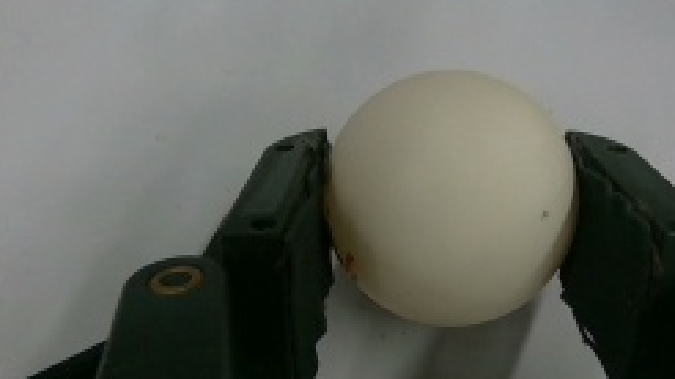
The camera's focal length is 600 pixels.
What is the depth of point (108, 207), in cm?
12.1
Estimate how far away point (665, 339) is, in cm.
6.7
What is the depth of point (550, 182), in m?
0.074
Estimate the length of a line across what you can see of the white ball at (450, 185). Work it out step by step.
Actual size ≈ 3.3 cm
Edges: (450, 72), (450, 325)
Size in pixels = 325 - 72 = 253 px
